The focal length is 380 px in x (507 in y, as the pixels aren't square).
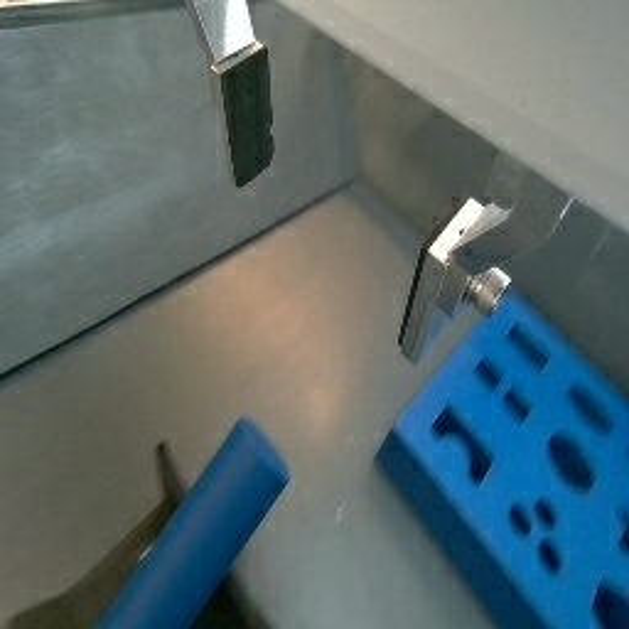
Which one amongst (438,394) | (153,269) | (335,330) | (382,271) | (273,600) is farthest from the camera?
(382,271)

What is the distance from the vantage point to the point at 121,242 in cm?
37.7

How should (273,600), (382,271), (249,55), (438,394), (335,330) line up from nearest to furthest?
1. (249,55)
2. (273,600)
3. (438,394)
4. (335,330)
5. (382,271)

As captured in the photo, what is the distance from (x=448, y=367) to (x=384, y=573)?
0.502 feet

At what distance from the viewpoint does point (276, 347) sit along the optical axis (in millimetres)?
401

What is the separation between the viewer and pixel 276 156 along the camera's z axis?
498 mm

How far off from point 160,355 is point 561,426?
0.386 m

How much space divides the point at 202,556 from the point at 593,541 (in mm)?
308

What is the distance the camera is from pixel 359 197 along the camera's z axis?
0.571 meters

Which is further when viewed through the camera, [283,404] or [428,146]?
[428,146]

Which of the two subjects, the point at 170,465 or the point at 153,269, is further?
the point at 153,269

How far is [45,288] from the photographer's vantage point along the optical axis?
0.337 m

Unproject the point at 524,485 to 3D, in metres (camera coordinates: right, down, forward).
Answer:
(0.183, 0.108, 0.320)

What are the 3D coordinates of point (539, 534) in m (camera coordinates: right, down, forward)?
(0.183, 0.131, 0.300)

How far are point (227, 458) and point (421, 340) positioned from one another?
13.2 cm

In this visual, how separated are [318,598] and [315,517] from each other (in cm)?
4.6

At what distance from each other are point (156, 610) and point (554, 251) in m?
0.479

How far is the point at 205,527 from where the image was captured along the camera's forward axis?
0.203 meters

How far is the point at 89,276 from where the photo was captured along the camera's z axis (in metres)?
0.359

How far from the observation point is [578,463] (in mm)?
357

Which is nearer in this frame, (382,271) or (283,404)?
(283,404)

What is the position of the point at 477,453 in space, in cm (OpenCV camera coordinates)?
(15.1, 9.2, 33.8)

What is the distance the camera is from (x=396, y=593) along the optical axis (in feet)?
0.997
